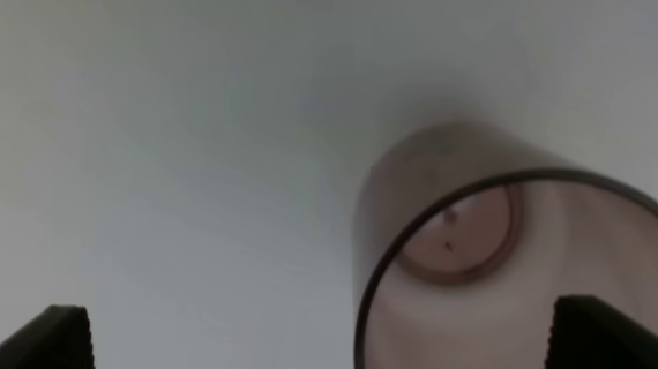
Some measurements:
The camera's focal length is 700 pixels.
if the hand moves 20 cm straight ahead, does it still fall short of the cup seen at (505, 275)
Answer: Nope.
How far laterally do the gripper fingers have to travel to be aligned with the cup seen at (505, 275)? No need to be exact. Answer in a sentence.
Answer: The sideways correction needed to align the end effector with the cup seen at (505, 275) is 6 cm to the right.
